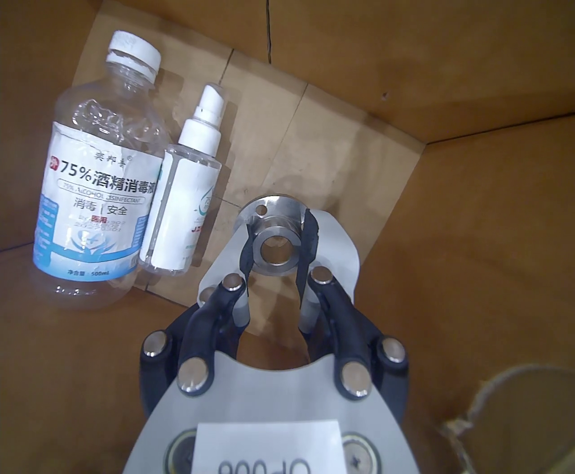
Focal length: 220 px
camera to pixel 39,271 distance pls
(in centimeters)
12.8
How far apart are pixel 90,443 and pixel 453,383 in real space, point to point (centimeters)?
16.5
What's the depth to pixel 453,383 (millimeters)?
80
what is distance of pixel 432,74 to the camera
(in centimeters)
9.4
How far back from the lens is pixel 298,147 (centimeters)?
16.6
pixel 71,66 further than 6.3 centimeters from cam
Yes
